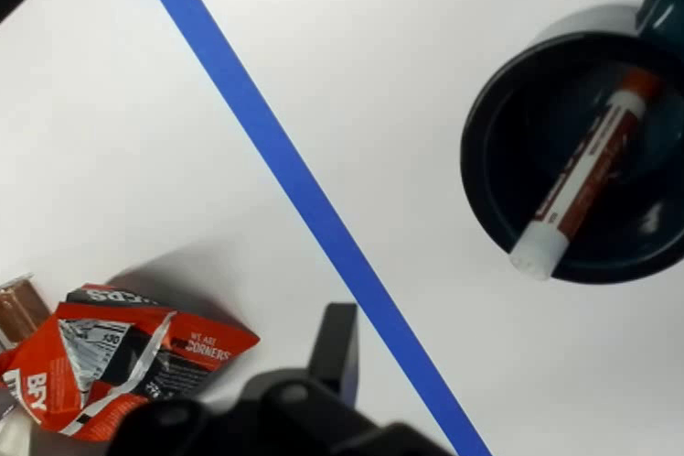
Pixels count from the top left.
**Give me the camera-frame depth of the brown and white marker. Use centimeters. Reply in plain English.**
It's about 26.6 cm away.

